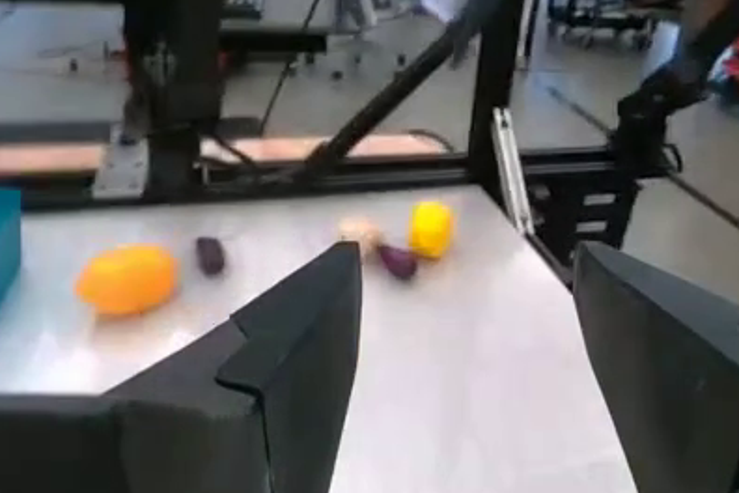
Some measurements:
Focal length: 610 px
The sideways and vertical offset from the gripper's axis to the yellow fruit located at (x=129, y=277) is 23.8 centimeters left and 18.6 centimeters down.
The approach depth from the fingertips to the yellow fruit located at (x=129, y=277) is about 32.5 centimeters.
